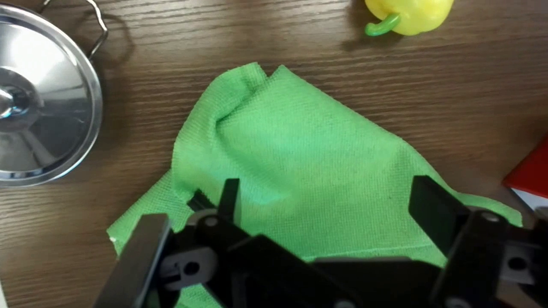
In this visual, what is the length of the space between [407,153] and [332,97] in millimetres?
69

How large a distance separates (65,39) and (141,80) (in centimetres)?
5.1

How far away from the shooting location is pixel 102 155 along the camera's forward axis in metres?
0.23

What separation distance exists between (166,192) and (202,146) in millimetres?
45

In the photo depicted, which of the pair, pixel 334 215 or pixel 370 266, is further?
pixel 334 215

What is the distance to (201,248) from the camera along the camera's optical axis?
0.11m

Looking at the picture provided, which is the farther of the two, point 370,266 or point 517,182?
point 517,182

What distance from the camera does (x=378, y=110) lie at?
0.24 metres

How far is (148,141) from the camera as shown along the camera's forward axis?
0.768ft

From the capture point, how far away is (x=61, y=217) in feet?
0.79

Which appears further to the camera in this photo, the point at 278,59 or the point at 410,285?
the point at 278,59

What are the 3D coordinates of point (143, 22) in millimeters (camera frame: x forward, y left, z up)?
(218, 92, 92)

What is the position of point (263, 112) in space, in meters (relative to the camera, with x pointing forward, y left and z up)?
(0.215, 0.008, 0.029)

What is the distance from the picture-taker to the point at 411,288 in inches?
3.34

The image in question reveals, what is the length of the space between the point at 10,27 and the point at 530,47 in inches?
13.85

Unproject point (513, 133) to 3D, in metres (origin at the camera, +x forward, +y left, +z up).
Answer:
(0.255, -0.193, 0.018)

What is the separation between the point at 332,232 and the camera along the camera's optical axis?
0.771ft

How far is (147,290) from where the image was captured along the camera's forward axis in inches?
3.26

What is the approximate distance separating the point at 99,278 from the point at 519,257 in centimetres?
27.5

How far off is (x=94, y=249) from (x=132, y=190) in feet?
0.19

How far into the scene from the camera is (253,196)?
0.23 metres
